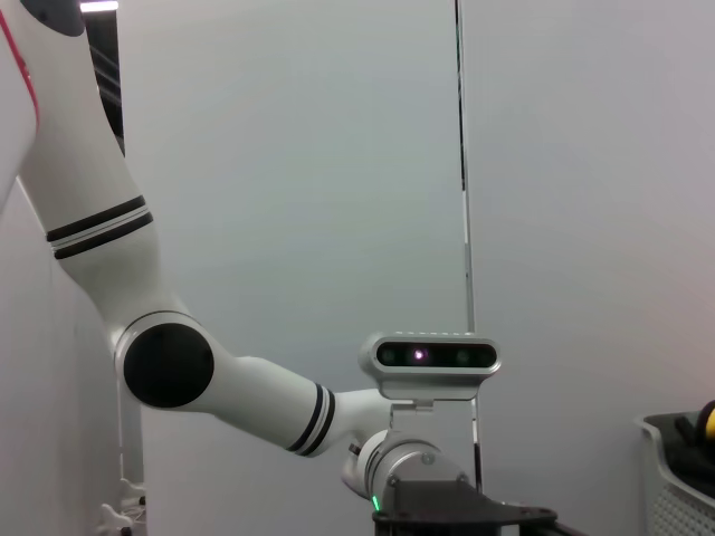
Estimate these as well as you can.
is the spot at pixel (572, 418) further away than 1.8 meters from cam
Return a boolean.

false

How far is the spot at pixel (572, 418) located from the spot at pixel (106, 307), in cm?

51.5

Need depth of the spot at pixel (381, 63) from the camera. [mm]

761

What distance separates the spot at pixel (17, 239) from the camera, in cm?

117.4

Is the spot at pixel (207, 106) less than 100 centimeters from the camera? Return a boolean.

true

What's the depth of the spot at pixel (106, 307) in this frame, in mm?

477

